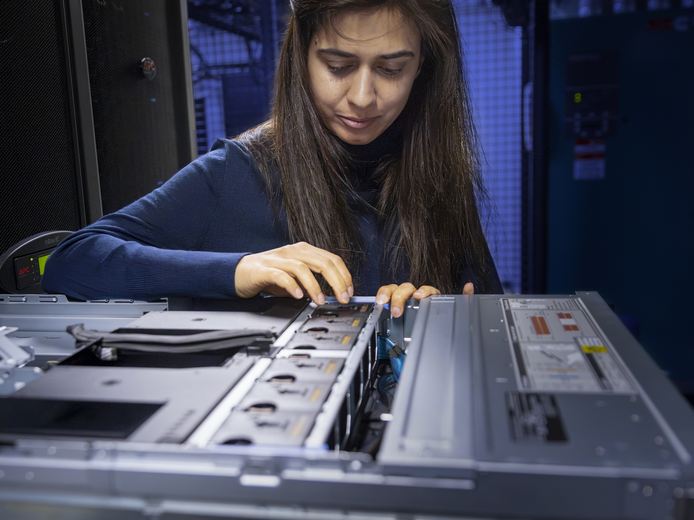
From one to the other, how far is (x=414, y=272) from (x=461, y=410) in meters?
0.78

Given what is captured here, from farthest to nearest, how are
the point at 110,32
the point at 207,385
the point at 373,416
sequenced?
1. the point at 110,32
2. the point at 373,416
3. the point at 207,385

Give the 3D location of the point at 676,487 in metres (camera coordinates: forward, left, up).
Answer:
(0.54, -0.23, -0.16)

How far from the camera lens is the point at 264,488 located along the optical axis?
0.56 metres

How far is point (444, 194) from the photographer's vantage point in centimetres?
151

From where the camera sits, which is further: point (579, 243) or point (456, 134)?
point (579, 243)

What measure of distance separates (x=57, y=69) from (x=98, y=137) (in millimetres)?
201

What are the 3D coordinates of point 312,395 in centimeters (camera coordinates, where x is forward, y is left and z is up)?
(71, 3, -13)

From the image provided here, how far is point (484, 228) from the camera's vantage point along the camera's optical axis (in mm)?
1634

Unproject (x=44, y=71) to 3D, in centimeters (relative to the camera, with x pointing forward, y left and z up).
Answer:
(146, 60, 38)

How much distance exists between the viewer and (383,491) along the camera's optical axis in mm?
552

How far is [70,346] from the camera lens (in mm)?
994

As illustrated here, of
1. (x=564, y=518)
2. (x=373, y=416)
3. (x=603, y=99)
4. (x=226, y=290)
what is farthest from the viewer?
(x=603, y=99)

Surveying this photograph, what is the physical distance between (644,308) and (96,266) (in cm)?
308

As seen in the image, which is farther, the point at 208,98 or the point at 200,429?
the point at 208,98

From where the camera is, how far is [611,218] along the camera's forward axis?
12.0 ft

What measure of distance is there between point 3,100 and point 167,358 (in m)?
0.69

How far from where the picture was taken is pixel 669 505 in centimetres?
54

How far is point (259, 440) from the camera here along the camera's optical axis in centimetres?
62

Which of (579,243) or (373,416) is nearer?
(373,416)

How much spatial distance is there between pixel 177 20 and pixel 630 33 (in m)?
2.25

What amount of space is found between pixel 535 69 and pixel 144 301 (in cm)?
255

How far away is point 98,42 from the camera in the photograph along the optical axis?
1.68 meters
